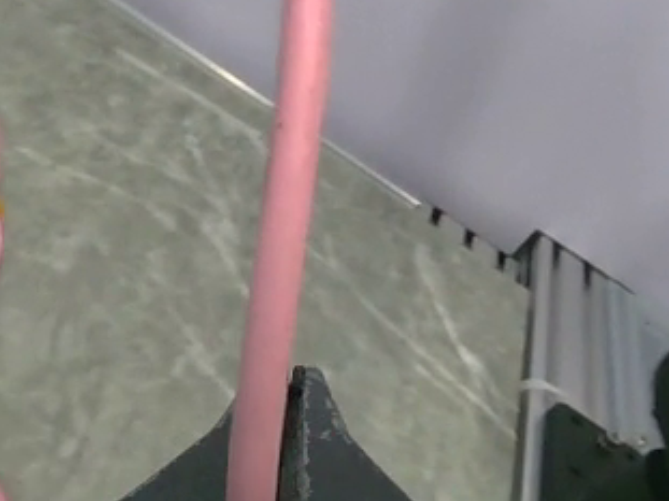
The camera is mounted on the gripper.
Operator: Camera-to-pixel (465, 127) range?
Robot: 617mm
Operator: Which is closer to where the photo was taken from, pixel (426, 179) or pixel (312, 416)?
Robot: Pixel (312, 416)
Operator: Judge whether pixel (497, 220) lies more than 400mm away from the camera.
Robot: Yes
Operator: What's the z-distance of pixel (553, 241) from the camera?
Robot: 651mm
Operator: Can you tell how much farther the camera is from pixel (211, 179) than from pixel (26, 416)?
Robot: 167mm
